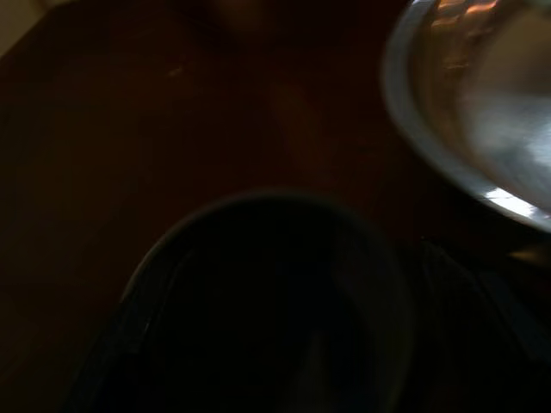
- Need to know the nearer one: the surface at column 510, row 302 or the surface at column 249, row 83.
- the surface at column 510, row 302
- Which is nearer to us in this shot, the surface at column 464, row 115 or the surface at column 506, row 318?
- the surface at column 506, row 318
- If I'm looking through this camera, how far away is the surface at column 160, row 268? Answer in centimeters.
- 8.4 cm
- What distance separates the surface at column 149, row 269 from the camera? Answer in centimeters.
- 8.4 cm
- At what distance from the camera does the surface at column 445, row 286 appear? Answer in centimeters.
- 8.9 cm
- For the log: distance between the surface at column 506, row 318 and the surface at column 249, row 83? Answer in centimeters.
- 20.7 cm
